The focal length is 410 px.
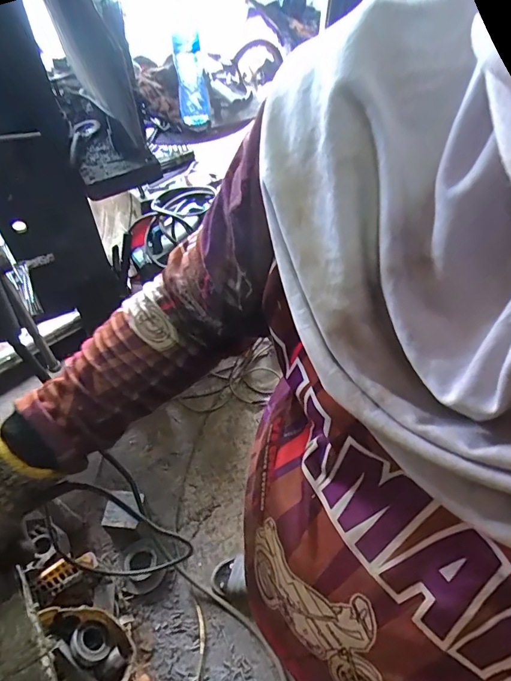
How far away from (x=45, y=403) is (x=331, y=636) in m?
0.27

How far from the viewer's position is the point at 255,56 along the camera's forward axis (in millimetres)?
2402

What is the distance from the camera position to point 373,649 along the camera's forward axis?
0.25 m

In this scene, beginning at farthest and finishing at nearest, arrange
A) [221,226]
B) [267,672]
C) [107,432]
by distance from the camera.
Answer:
1. [267,672]
2. [107,432]
3. [221,226]

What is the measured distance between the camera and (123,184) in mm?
1079

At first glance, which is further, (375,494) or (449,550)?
(375,494)

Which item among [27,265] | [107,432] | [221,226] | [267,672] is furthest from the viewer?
[27,265]

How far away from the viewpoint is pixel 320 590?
27.0cm

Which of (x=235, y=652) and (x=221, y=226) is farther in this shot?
(x=235, y=652)

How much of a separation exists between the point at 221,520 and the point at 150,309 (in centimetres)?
106.3

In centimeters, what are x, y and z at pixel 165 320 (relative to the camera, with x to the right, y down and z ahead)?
(-7.8, -1.7, 36.1)

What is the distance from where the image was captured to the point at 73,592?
1.07m

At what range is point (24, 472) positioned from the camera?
32.3 cm

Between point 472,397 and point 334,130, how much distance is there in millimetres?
132

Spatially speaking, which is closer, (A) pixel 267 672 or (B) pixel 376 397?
(B) pixel 376 397

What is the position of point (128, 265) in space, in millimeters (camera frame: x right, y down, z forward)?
(-450, -266, 1463)

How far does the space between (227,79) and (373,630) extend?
1382 millimetres

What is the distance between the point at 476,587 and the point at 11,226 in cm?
123.1

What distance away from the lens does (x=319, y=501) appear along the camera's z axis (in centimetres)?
28.2

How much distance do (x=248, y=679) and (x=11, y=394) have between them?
3.803 feet

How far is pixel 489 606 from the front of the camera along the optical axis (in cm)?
22.0

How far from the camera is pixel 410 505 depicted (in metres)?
0.24

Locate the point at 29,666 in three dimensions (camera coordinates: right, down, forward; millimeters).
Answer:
(-186, 268, 341)
